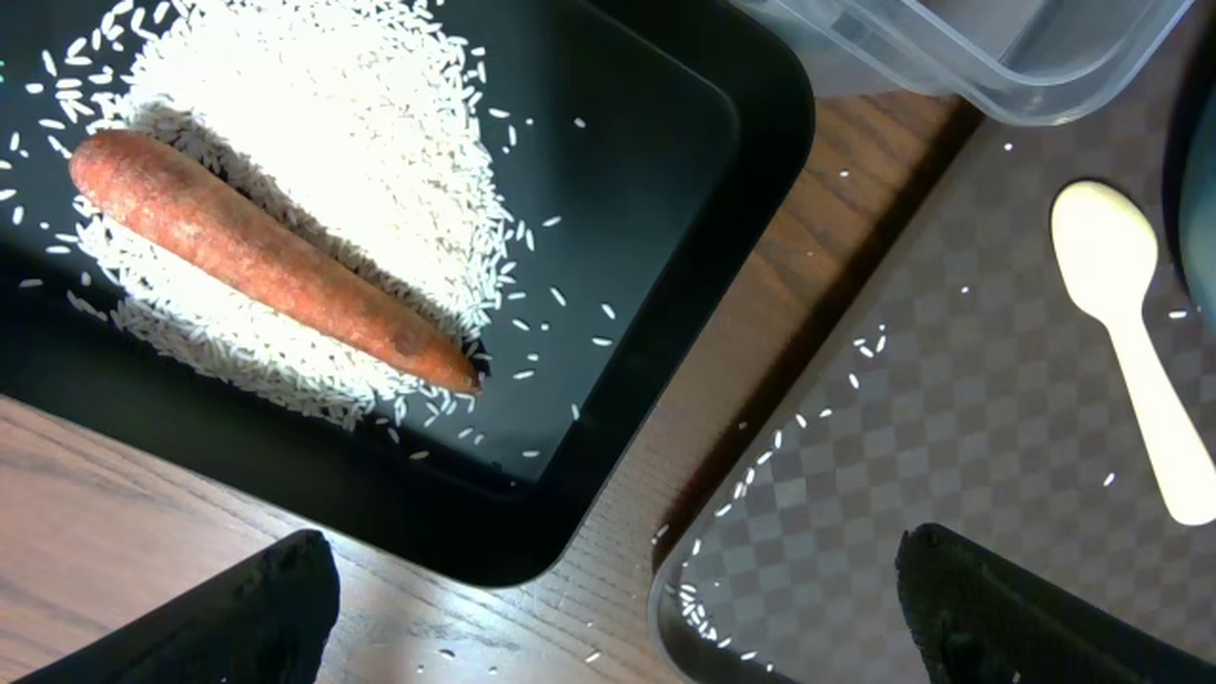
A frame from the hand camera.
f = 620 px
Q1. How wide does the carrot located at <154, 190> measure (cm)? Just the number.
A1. 2.2

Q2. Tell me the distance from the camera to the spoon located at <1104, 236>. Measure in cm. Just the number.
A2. 22.0

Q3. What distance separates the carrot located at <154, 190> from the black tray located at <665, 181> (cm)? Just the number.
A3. 14.9

